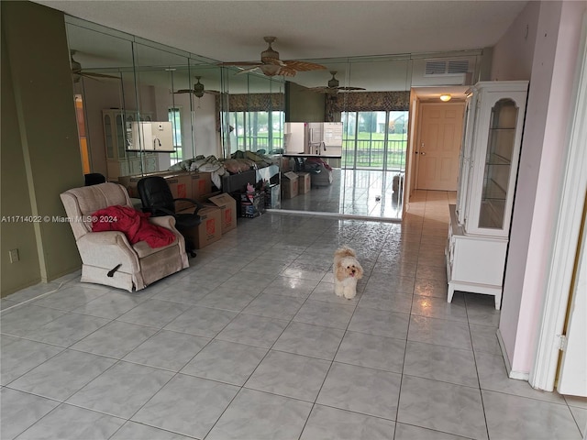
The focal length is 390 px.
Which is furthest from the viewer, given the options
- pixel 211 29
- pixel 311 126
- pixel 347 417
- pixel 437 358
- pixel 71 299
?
pixel 311 126

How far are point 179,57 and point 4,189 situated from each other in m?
3.18

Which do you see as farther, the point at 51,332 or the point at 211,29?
the point at 211,29

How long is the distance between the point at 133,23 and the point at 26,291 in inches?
113

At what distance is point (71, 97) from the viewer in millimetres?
3883

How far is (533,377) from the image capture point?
2.28 m

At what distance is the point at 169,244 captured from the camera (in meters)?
3.83

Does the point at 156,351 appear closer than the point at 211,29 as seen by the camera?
Yes

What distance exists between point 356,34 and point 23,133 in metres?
3.52

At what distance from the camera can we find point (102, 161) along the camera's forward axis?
4461mm

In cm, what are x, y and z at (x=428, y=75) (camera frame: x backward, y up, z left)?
(-562, 206, -193)

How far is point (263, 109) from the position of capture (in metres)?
7.05

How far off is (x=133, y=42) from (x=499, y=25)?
4100 mm

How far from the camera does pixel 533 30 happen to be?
2.95m

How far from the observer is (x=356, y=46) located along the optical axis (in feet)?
17.0

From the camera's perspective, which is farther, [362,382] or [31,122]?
[31,122]

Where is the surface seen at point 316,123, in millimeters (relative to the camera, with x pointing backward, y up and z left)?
(-6648, 1633, -395)

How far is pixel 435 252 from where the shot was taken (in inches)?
189

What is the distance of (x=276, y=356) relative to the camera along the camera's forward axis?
2613 millimetres

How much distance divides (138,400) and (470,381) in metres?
1.92

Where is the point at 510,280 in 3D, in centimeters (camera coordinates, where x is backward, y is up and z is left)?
(-267, -41, -147)

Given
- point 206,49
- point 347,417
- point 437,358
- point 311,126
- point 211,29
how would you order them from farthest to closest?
point 311,126, point 206,49, point 211,29, point 437,358, point 347,417

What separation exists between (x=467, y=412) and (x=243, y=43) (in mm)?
4582
